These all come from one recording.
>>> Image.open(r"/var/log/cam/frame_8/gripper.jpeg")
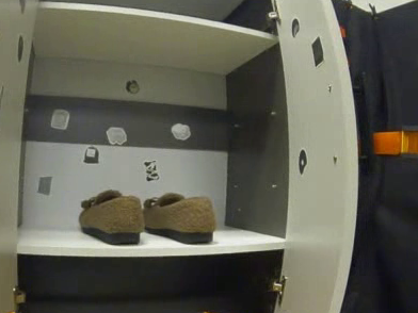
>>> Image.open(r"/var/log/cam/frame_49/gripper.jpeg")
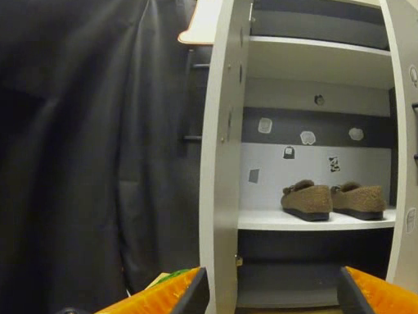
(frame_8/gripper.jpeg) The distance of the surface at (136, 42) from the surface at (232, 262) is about 24.3 inches.
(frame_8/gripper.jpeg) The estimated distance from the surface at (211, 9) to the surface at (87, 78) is 15.3 inches.
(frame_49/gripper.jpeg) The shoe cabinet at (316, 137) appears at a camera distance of 30.0 inches.
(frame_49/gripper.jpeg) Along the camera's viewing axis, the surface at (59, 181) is 24.6 inches out.
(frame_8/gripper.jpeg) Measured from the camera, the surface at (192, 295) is 29.7 inches away.
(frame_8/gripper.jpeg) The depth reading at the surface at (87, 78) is 30.2 inches.
